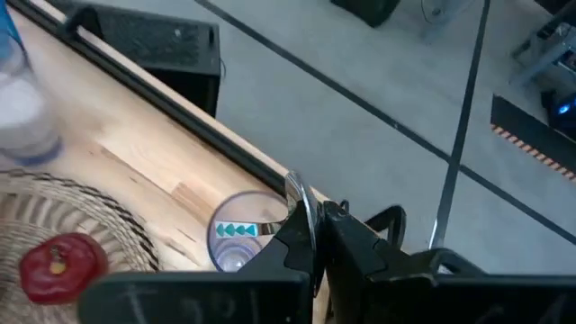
By my estimate, the spot at (157, 49) is 87 cm from the camera.
The spot at (479, 25) is at a depth of 332 cm.
The spot at (229, 103) lies at a distance from the spot at (546, 95) of about 308 cm.
Checking the spot at (31, 198) against the spot at (287, 106), the one with less depth is the spot at (31, 198).
Measured from the camera, the spot at (546, 95) is 280 cm away.
The camera's distance to the spot at (515, 176) comes out to 208 cm.
